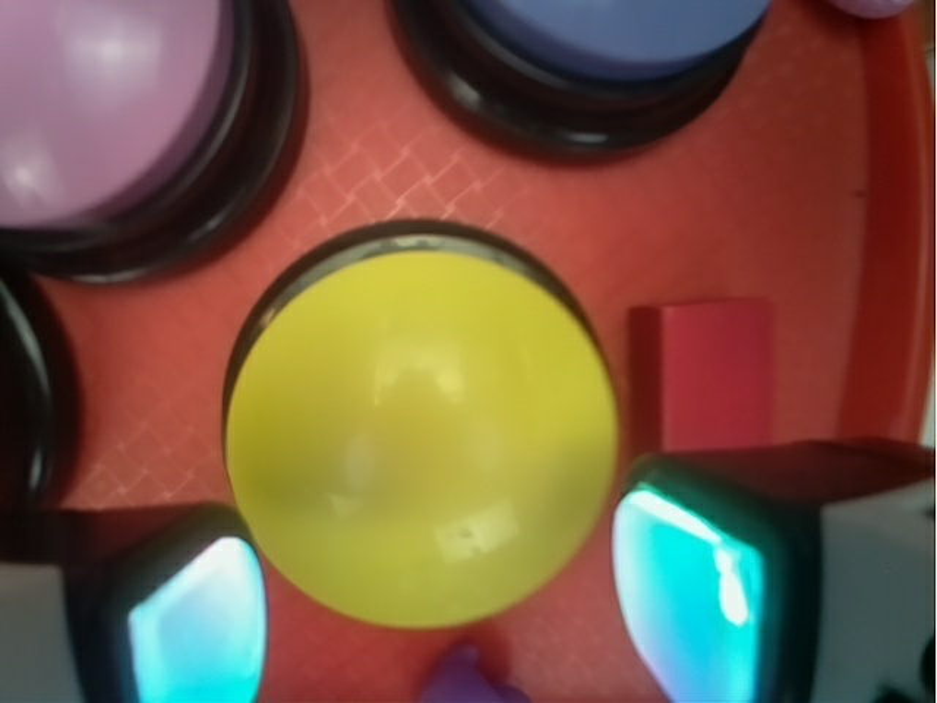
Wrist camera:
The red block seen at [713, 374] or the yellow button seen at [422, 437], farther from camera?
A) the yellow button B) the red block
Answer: B
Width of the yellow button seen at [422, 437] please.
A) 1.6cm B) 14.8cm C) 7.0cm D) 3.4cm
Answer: C
